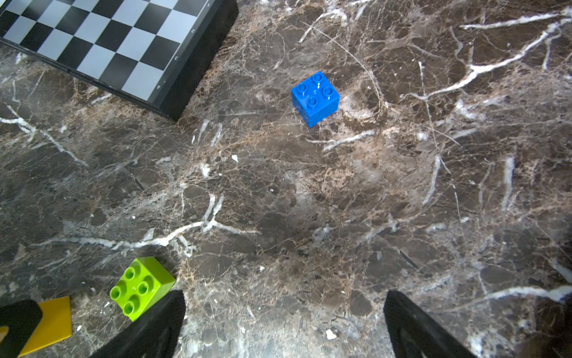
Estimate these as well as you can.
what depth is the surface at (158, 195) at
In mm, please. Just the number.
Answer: 196
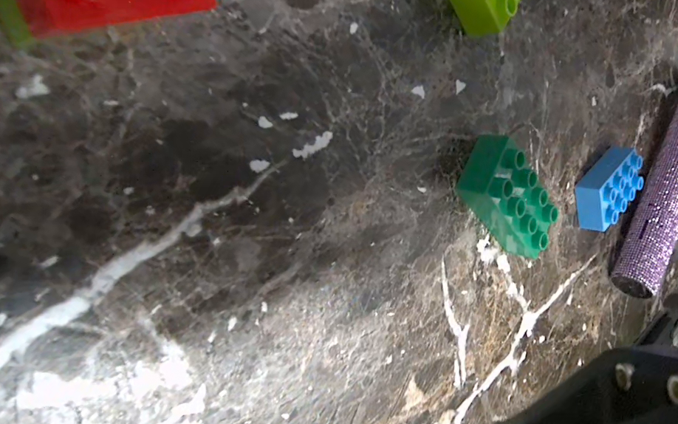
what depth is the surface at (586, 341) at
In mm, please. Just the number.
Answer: 356
